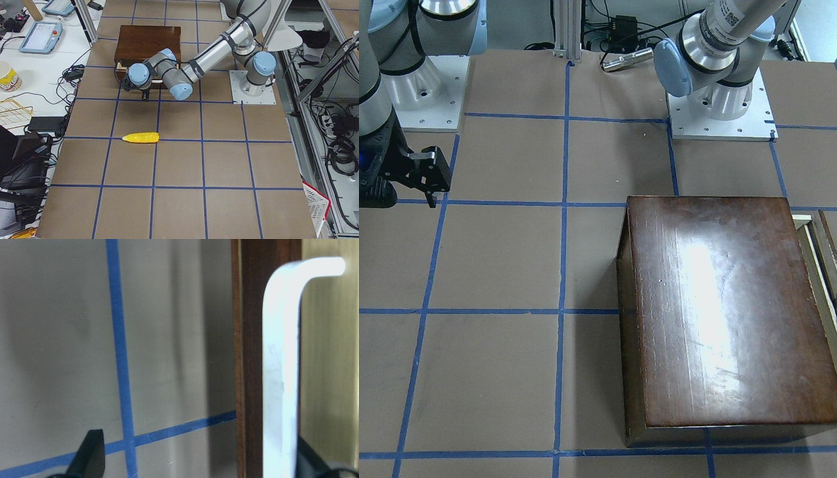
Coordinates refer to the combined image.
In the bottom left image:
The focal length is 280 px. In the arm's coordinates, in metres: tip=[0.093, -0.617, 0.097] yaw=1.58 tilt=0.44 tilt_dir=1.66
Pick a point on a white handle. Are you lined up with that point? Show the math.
White handle: pixel (279, 369)
Where the gripper would land: (132, 390)
Offset right in the image: about 0.025 m
Offset up in the image: about 0.043 m
Image right, in the arm's axes = (cos(yaw), sin(yaw)) = (cos(1.58), sin(1.58)) = (-0.009, 1.000)
Image up, in the arm's axes = (-sin(yaw), cos(yaw)) = (-1.000, -0.009)
Move = offset right * image right + offset up * image up = 0.025 * (-0.009, 1.000) + 0.043 * (-1.000, -0.009) = (-0.043, 0.025) m
Goal = tip + move = (0.093, -0.617) + (-0.043, 0.025) = (0.050, -0.592) m
Distance to move = sqrt((-0.043)^2 + 0.025^2) = 0.050 m
Lined up (within 0.02 m)? 0.050 >= 0.02, so no
